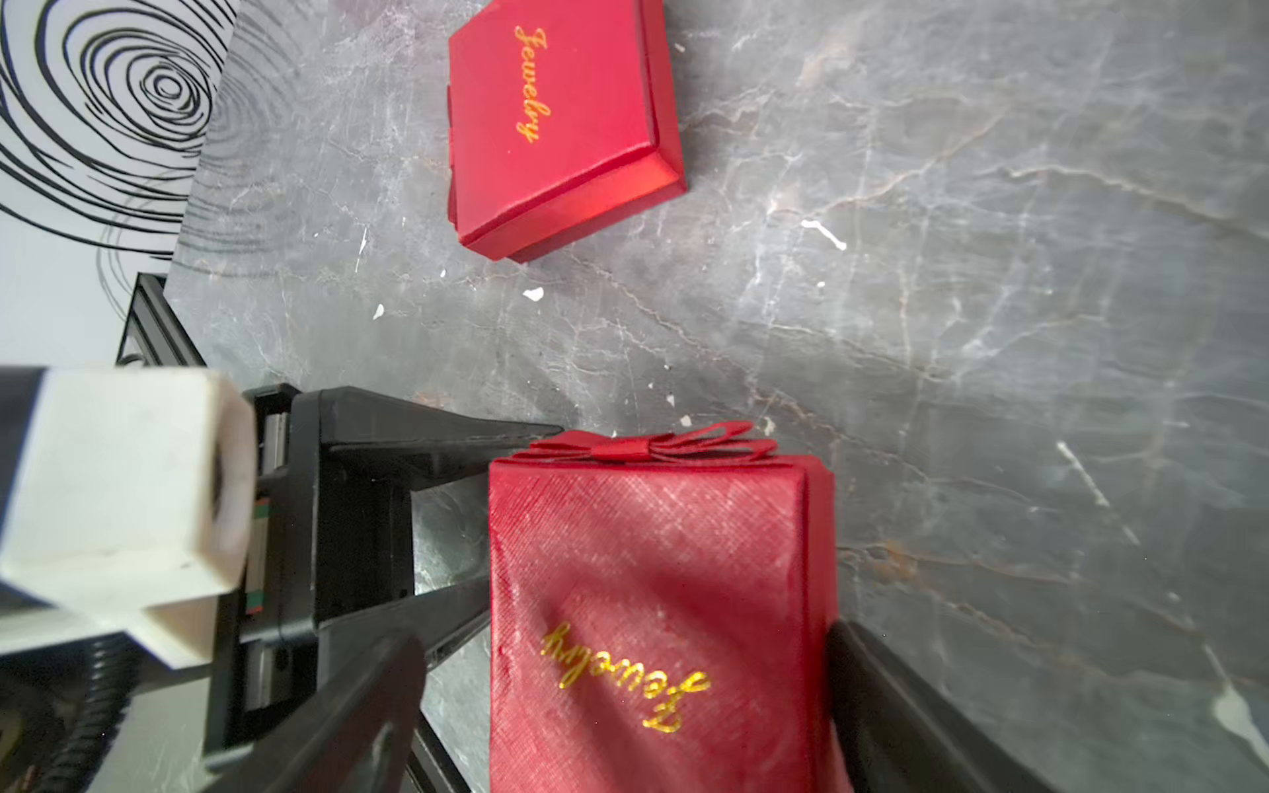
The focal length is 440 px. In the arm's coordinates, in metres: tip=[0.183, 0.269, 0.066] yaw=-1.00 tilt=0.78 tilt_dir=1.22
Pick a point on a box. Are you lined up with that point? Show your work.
Box: pixel (651, 563)
Going straight down, the gripper lands at: (626, 646)
Gap right in the image ≈ 0.006 m
Gap up in the image ≈ 0.016 m
Image right, in the arm's axes = (cos(yaw), sin(yaw)) = (cos(-1.00), sin(-1.00)) = (0.540, -0.841)
Image up, in the arm's axes = (-sin(yaw), cos(yaw)) = (0.841, 0.540)
Move = gap right * image right + gap up * image up = 0.006 * (0.540, -0.841) + 0.016 * (0.841, 0.540) = (0.017, 0.004) m
Goal = tip + move = (0.183, 0.269) + (0.017, 0.004) = (0.200, 0.273) m
Length of the move = sqrt(0.017^2 + 0.004^2) = 0.017 m
Lined up (within 0.02 m)? 0.017 < 0.02, so yes
